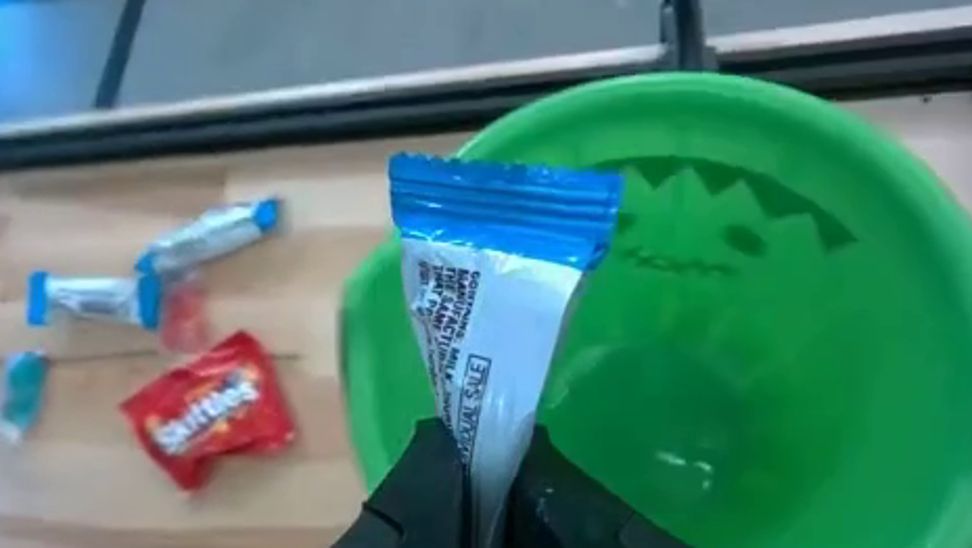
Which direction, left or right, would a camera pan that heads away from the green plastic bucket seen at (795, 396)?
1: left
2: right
1
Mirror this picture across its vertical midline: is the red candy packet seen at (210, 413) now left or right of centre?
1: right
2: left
1
